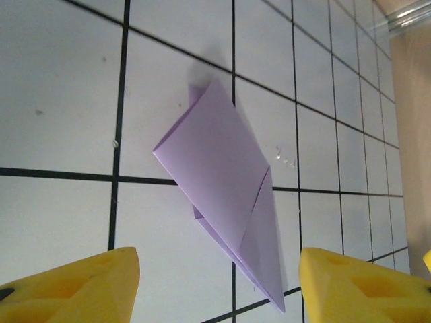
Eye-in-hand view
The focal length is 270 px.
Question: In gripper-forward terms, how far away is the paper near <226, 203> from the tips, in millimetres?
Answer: I'd say 108 millimetres.

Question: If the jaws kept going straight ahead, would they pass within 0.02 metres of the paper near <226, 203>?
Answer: no

